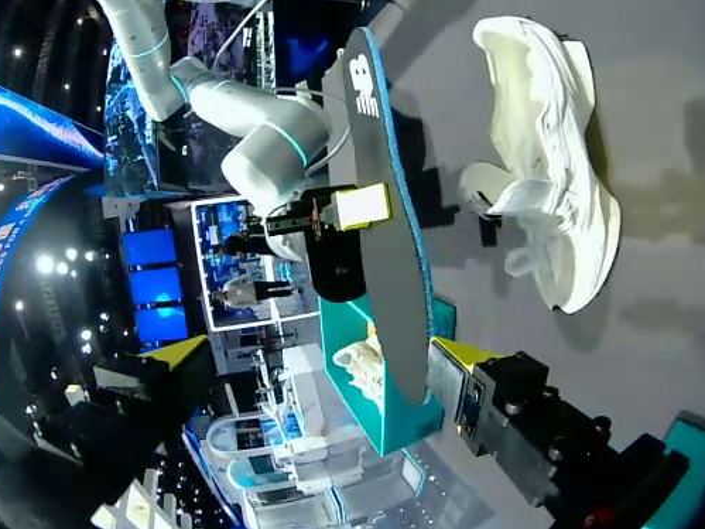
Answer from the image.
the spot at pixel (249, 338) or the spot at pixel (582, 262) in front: The spot at pixel (582, 262)
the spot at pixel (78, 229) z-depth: 3.98 m
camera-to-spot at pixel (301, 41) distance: 1.95 m
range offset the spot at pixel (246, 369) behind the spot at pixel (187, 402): 6.24 m
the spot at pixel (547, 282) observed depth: 0.25 m
